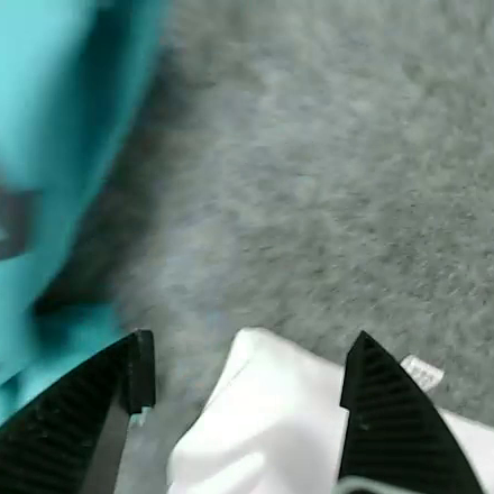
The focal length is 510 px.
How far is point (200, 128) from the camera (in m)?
0.161
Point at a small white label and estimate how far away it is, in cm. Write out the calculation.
Position in the image: (424, 373)
Opposite edges: (408, 356), (437, 384)
Apparent size = √((437 - 408)² + (384 - 356)²) = 40 px
Real size ≈ 1.5 cm
Distance = focal length × real size / apparent size = 510 × 1.5 / 40 = 19.1 cm
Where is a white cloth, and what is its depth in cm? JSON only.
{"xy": [252, 470], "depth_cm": 18.0}
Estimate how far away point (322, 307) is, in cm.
17.3
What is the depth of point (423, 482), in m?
0.081
